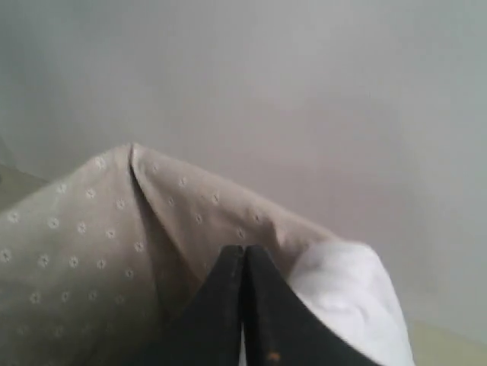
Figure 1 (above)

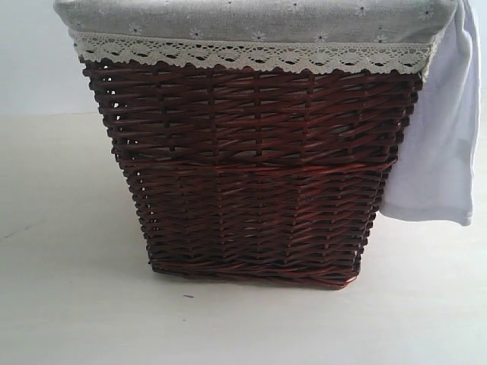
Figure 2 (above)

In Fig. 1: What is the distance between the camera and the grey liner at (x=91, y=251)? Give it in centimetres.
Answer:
38.9
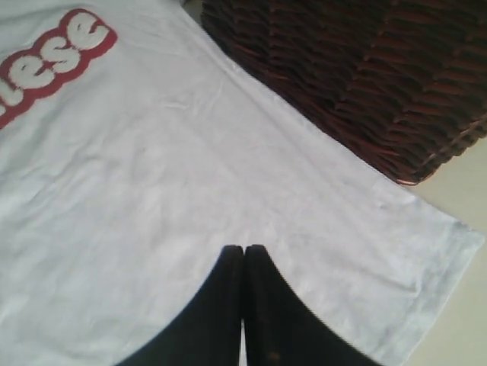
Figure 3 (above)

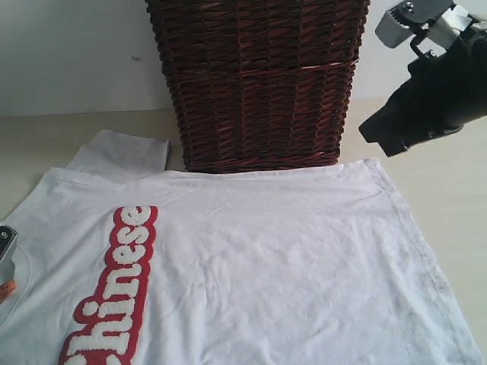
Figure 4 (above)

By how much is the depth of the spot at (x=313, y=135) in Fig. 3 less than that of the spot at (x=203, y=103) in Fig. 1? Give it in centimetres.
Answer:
21.8
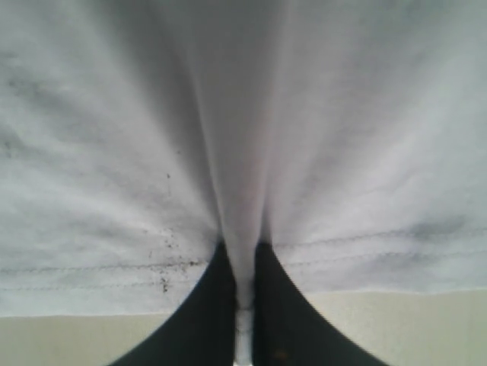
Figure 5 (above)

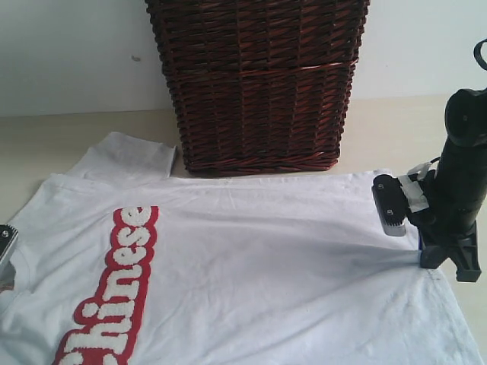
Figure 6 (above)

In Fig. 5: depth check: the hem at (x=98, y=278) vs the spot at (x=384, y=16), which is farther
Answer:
hem at (x=98, y=278)
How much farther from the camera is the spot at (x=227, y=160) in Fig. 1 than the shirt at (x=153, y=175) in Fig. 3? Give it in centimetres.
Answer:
28.1
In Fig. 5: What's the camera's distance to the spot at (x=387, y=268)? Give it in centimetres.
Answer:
12.5
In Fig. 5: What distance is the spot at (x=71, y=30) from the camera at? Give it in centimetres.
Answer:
9.7
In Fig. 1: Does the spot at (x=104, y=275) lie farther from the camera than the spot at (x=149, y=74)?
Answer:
no
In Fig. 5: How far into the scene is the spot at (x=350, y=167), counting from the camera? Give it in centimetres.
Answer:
11.2
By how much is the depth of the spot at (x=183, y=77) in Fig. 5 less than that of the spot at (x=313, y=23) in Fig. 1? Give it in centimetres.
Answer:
32.4
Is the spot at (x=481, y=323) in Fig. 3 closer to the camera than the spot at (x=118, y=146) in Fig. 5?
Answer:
no
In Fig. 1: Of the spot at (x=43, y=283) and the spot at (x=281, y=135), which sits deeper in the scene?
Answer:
spot at (x=281, y=135)
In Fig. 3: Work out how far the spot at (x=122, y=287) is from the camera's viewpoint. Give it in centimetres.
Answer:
30.9
